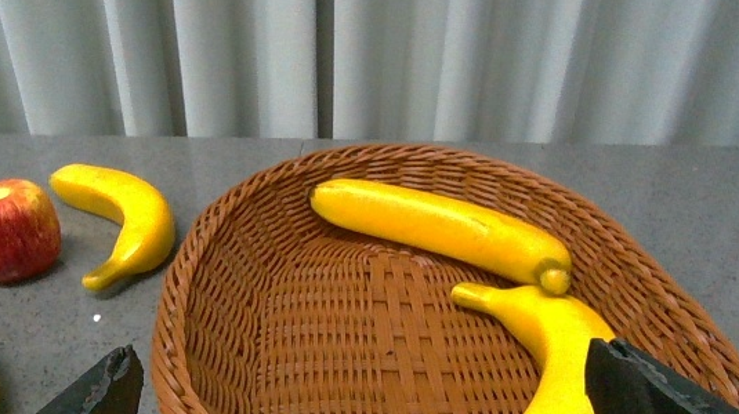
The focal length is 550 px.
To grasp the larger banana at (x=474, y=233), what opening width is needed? 3.8 cm or so.
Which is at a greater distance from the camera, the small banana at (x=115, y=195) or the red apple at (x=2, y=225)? Looks like the small banana.
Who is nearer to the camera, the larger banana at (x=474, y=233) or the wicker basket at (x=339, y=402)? The wicker basket, I think.
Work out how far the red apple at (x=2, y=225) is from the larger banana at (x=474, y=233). I get 31.0 cm.
